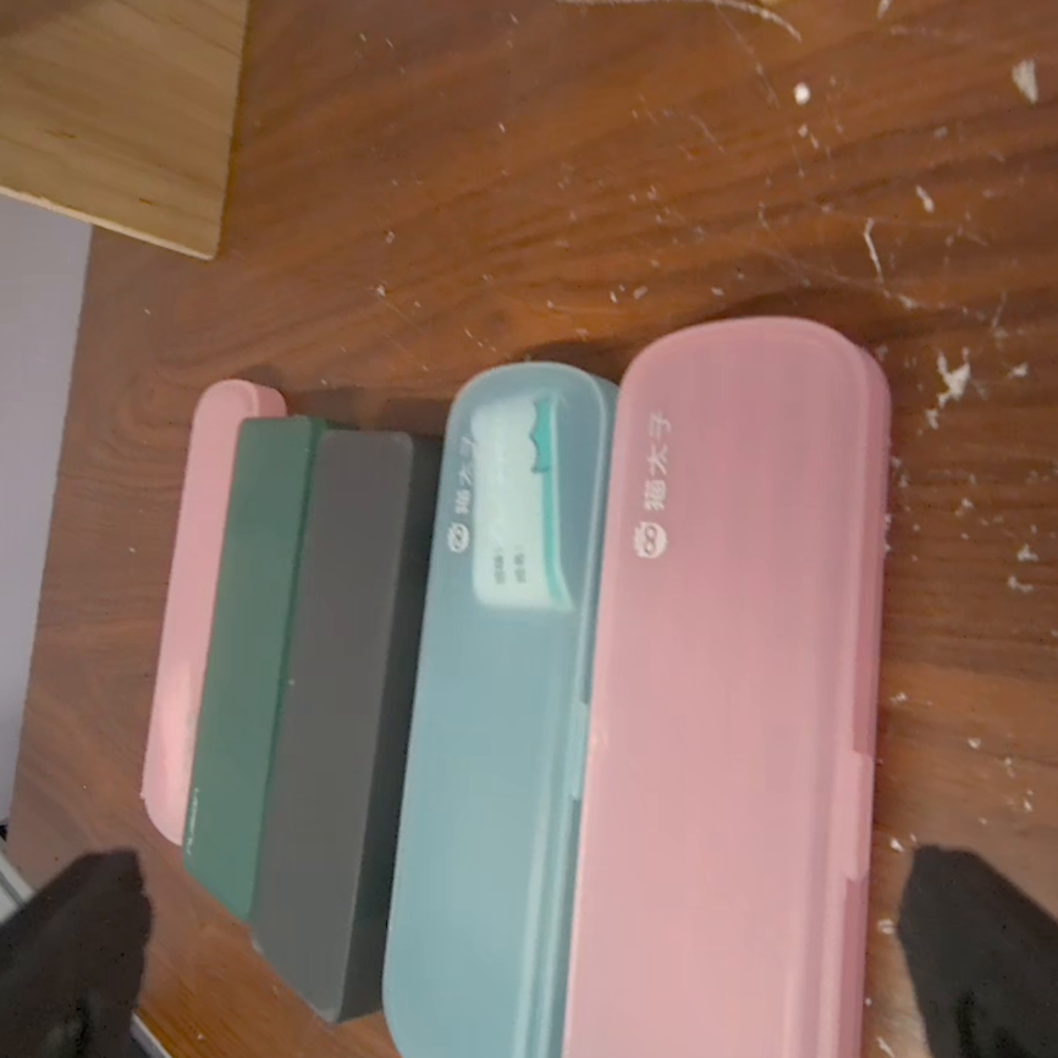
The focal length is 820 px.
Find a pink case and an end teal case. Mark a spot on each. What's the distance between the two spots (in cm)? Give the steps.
Pink case: pixel (716, 977), depth ≈ 19.9 cm
End teal case: pixel (480, 907), depth ≈ 26.0 cm
Offset across the image ≈ 6.0 cm
Depth offset = 26.0 − 19.9 = 6.1 cm
Distance = √(offset across the image² + depth offset²) = √(6.0² + 6.1²) = 8.6 cm
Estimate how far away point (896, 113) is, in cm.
21.6
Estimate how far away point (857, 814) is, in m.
0.184
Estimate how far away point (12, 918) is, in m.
0.076
